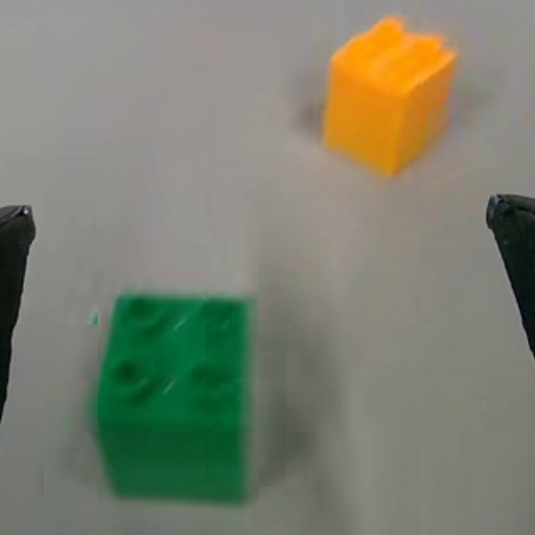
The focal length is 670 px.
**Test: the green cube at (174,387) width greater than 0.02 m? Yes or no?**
Yes.

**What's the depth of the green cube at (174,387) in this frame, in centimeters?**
~14.1 cm.

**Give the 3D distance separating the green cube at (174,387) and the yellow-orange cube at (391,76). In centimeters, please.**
~13.3 cm.

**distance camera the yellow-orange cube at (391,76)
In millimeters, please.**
~222 mm.

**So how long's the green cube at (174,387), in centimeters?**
~4.8 cm.

